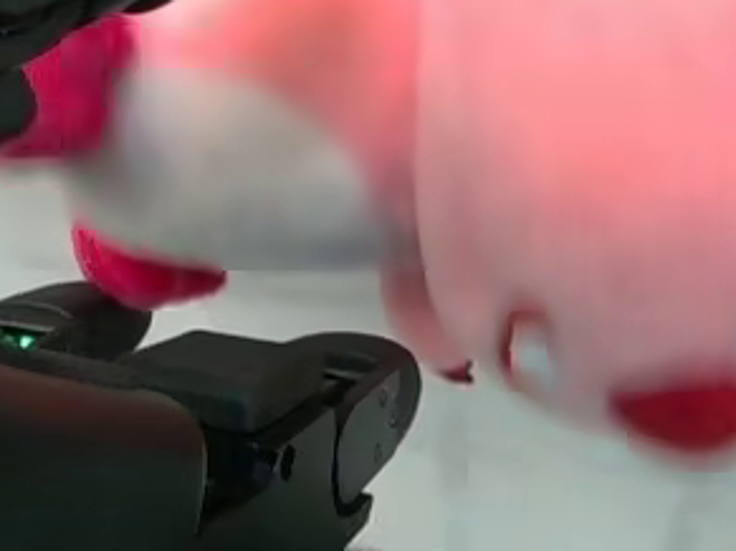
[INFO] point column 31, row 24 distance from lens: 8.0 centimetres
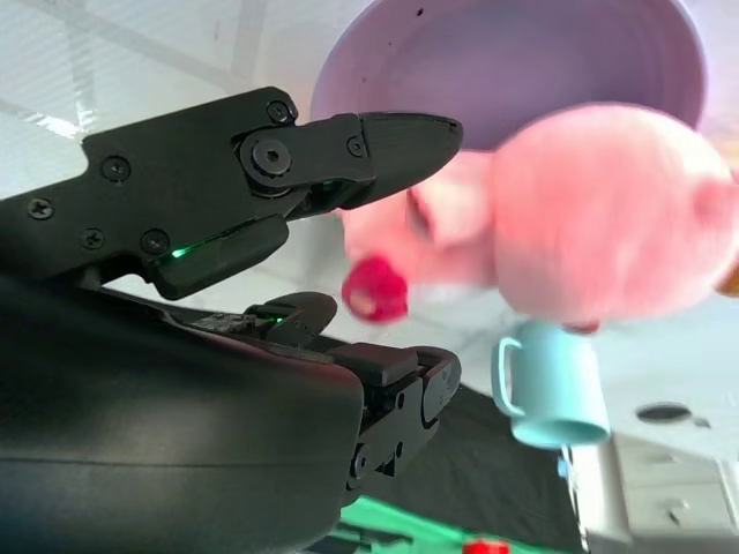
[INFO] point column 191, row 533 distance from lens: 6.1 centimetres
